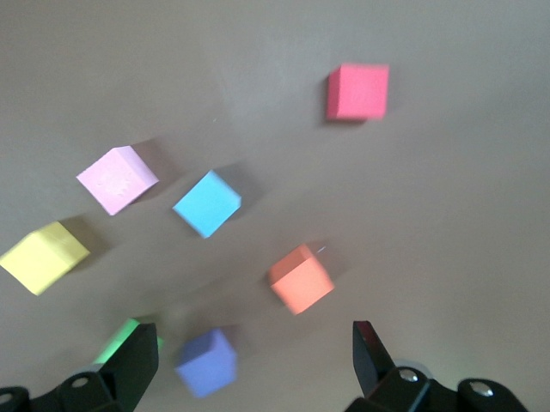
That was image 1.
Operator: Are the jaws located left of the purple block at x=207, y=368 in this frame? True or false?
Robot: false
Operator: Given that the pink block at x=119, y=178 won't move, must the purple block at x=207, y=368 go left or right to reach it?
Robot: left
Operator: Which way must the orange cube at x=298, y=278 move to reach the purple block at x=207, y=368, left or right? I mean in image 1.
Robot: left
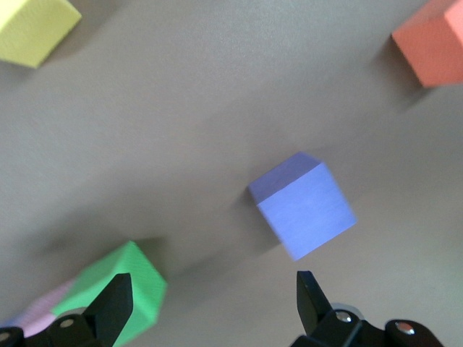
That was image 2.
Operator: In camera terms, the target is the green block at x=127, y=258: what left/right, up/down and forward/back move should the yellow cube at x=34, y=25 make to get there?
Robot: right by 4.6 cm / down by 18.1 cm / forward by 5.4 cm
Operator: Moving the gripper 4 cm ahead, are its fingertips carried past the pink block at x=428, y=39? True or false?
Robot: false
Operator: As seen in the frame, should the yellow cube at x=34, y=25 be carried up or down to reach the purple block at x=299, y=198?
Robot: down
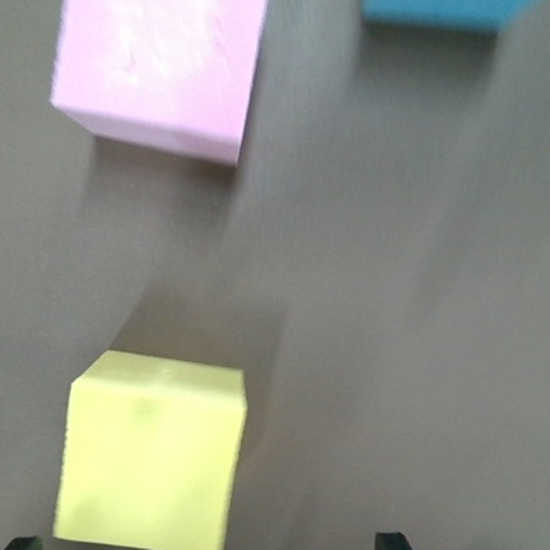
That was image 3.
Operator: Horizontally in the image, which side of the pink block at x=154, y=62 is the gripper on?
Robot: right
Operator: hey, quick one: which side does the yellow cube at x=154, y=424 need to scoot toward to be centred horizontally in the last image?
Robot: right
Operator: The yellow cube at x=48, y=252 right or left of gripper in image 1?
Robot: left
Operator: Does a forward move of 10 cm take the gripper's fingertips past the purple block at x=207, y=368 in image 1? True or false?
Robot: false
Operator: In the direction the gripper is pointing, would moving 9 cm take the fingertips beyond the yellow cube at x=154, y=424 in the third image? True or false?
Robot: true
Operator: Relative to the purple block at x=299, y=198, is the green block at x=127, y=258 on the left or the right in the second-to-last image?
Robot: left
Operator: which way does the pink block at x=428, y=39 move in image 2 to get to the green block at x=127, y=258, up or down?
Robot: down
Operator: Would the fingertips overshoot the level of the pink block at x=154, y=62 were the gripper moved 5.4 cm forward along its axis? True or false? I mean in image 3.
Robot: true
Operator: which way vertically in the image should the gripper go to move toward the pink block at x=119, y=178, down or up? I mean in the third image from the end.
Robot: up
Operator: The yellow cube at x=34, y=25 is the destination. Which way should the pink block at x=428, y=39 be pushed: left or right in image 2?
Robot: left
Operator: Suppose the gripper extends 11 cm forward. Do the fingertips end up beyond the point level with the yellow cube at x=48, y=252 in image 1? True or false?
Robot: false
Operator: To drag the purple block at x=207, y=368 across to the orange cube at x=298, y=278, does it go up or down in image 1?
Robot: up
